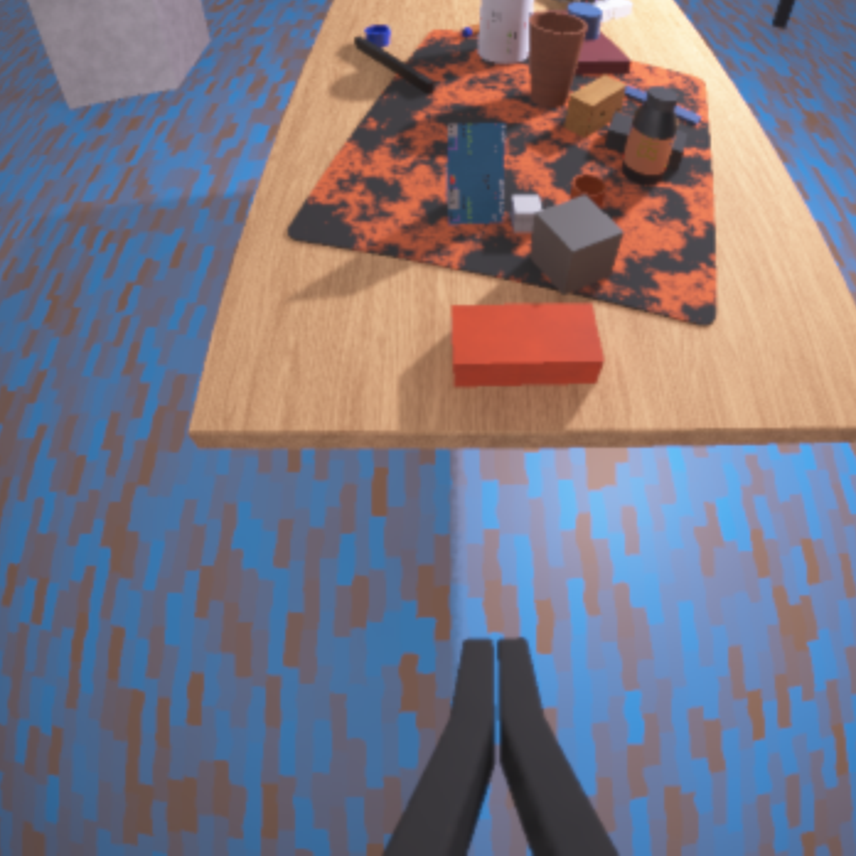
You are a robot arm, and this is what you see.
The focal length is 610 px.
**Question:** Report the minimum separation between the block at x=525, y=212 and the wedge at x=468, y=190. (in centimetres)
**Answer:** 0.8 centimetres

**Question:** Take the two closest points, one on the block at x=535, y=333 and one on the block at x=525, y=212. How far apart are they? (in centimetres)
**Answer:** 11.0 centimetres

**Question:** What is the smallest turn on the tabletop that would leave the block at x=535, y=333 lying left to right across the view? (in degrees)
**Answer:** 1°

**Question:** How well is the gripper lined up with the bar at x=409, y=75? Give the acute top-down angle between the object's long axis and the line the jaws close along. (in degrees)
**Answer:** 53°

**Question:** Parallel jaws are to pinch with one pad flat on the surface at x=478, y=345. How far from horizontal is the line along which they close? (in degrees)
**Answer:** 90°

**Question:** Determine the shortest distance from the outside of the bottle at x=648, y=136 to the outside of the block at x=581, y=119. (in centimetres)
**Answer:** 5.5 centimetres

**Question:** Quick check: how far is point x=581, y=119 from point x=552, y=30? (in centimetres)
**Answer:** 12.5 centimetres

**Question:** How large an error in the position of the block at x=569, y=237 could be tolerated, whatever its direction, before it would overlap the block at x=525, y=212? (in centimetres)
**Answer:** 2.2 centimetres

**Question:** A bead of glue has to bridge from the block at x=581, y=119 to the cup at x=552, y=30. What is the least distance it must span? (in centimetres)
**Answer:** 2.5 centimetres

